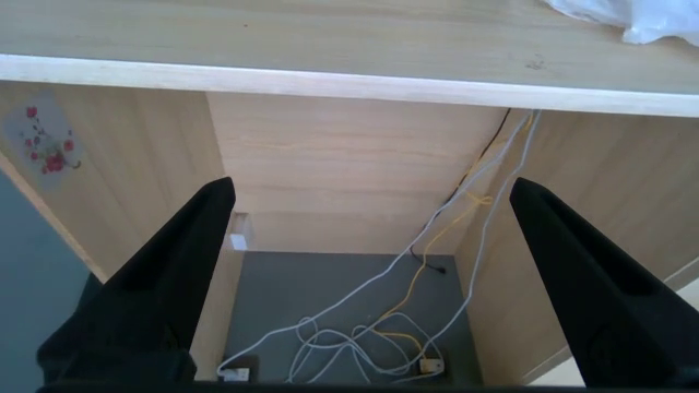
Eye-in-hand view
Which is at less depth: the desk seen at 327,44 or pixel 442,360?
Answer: the desk seen at 327,44
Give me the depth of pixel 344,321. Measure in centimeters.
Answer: about 113.3 centimeters
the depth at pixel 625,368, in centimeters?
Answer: about 7.9 centimeters
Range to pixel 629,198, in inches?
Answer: about 23.2 inches
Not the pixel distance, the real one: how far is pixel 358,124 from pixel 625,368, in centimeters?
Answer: about 83.7 centimeters
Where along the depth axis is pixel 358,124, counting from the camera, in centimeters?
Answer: about 88.3 centimeters
